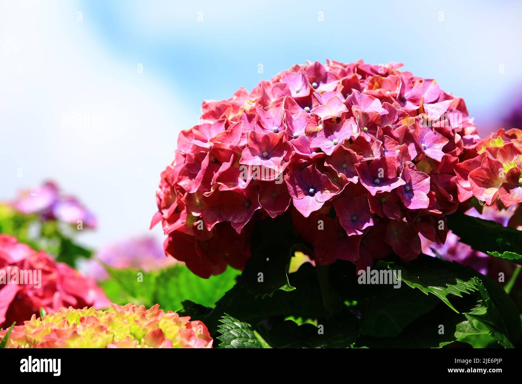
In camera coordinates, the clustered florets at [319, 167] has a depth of 405 millimeters.
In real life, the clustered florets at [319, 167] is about 170 millimeters long.
